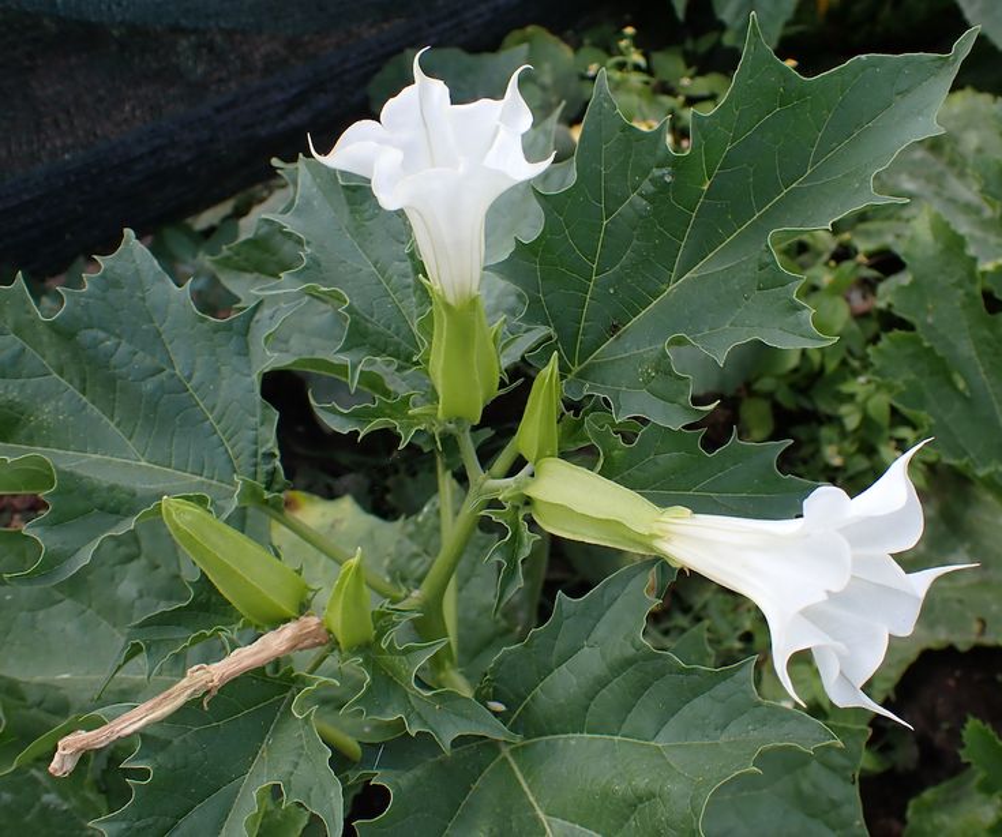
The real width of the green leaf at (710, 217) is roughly 7.5 cm.
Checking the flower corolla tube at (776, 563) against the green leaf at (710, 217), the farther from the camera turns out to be the green leaf.
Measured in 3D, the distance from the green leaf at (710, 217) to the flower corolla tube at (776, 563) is 9.9 cm.
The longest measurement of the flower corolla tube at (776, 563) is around 7.2 cm.
